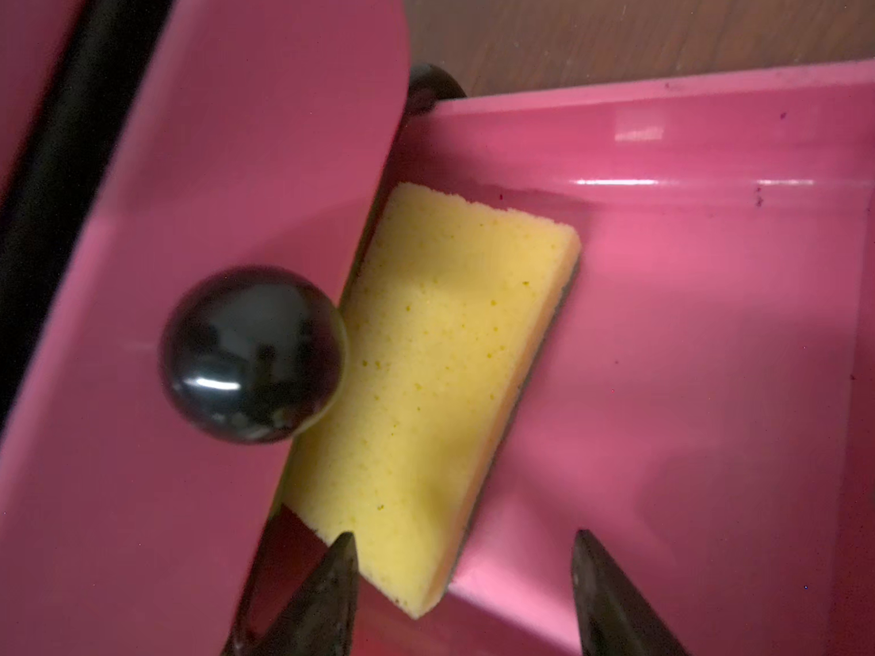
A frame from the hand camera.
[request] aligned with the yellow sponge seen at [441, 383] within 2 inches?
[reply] yes
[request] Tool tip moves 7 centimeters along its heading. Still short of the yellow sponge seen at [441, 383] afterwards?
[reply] no
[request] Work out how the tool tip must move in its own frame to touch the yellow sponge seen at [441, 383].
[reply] left: 0.3 inches, up: 0.8 inches, forward: 1.6 inches
